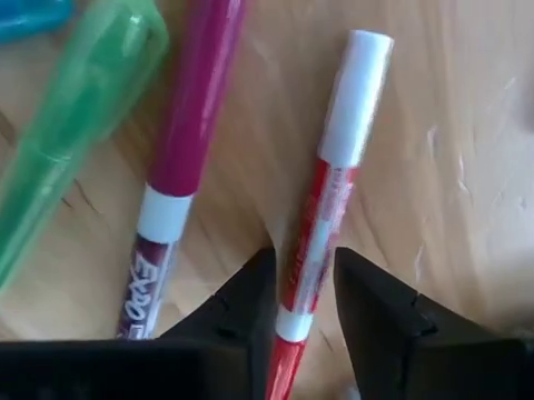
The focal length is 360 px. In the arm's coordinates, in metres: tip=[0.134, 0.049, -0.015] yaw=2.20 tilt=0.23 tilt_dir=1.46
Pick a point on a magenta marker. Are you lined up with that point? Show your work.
Magenta marker: pixel (180, 146)
Going straight down, the gripper lands at: (306, 262)
Gap right in the picture ≈ -0.032 m
Gap up in the picture ≈ 0.041 m
Picture right, in the arm's axes = (cos(yaw), sin(yaw)) = (cos(2.20), sin(2.20)) = (-0.589, 0.808)
Picture up, in the arm's axes = (-sin(yaw), cos(yaw)) = (-0.808, -0.589)
Move = gap right × picture right + gap up × picture up = -0.032 × (-0.589, 0.808) + 0.041 × (-0.808, -0.589) = (-0.014, -0.050) m
Target = tip + move = (0.134, 0.049) + (-0.014, -0.050) = (0.120, -0.001) m
Length of the move = √((-0.014)² + (-0.050)²) = 0.052 m
Lined up (within 0.02 m)? 0.052 ≥ 0.02, so no
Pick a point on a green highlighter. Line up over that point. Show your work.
Green highlighter: pixel (57, 146)
Going straight down, the gripper lands at: (306, 262)
Gap right in the picture ≈ -0.057 m
Gap up in the picture ≈ 0.043 m
Picture right, in the arm's axes = (cos(yaw), sin(yaw)) = (cos(2.20), sin(2.20)) = (-0.589, 0.808)
Picture up, in the arm's axes = (-sin(yaw), cos(yaw)) = (-0.808, -0.589)
Move = gap right × picture right + gap up × picture up = -0.057 × (-0.589, 0.808) + 0.043 × (-0.808, -0.589) = (-0.001, -0.071) m
Target = tip + move = (0.134, 0.049) + (-0.001, -0.071) = (0.133, -0.022) m
Length of the move = √((-0.001)² + (-0.071)²) = 0.071 m
Lined up before the move (within 0.02 m)? 0.071 ≥ 0.02, so no
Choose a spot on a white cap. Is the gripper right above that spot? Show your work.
White cap: pixel (357, 100)
Going straight down, the gripper lands at: (306, 262)
Gap right in the picture ≈ 0.010 m
Gap up in the picture ≈ 0.048 m
Picture right, in the arm's axes = (cos(yaw), sin(yaw)) = (cos(2.20), sin(2.20)) = (-0.589, 0.808)
Picture up, in the arm's axes = (-sin(yaw), cos(yaw)) = (-0.808, -0.589)
Move = gap right × picture right + gap up × picture up = 0.010 × (-0.589, 0.808) + 0.048 × (-0.808, -0.589) = (-0.045, -0.020) m
Target = tip + move = (0.134, 0.049) + (-0.045, -0.020) = (0.089, 0.029) m
Length of the move = √((-0.045)² + (-0.020)²) = 0.049 m
Lined up (within 0.02 m)? 0.049 ≥ 0.02, so no
